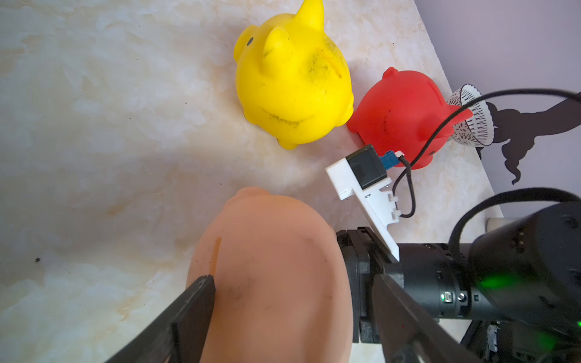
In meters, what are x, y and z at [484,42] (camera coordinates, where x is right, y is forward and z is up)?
(0.439, 0.463, 0.282)

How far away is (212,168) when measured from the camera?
0.681 feet

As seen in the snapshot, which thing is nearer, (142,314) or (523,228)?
(523,228)

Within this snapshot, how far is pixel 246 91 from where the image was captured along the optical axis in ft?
0.592

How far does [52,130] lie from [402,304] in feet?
0.840

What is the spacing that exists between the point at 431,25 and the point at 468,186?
0.395 metres

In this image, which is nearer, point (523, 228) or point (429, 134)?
point (523, 228)

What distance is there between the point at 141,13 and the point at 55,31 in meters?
0.071

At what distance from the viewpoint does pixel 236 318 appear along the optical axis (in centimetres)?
8.7

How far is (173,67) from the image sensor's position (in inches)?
8.26

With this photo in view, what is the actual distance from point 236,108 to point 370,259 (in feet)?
0.652

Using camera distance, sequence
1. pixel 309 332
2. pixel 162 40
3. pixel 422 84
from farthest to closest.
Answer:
pixel 422 84
pixel 162 40
pixel 309 332

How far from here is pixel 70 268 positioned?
0.491 ft

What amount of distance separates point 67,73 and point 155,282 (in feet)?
0.593

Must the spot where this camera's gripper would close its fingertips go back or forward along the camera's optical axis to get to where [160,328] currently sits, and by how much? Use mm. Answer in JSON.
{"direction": "back", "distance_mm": 33}

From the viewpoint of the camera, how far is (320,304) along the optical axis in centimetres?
8.8

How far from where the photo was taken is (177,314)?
6.9 cm

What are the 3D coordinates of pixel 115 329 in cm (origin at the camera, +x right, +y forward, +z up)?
(-13.4, 15.4, -11.0)

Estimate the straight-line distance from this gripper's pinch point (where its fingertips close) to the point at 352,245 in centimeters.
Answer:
10.2

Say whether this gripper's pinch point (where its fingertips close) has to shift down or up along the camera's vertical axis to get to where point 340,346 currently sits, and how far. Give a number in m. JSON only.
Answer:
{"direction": "down", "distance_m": 0.017}

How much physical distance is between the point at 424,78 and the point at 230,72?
22.9 cm

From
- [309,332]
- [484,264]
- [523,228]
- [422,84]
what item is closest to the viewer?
[309,332]

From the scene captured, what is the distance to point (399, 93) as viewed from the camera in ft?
0.770

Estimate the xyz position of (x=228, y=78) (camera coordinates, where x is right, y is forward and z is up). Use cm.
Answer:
(-7.3, 23.5, 10.4)

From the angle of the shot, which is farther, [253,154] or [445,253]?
[253,154]

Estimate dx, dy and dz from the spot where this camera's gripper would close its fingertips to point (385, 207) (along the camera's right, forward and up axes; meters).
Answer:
(0.083, 0.088, 0.022)

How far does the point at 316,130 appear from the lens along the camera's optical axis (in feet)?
0.623
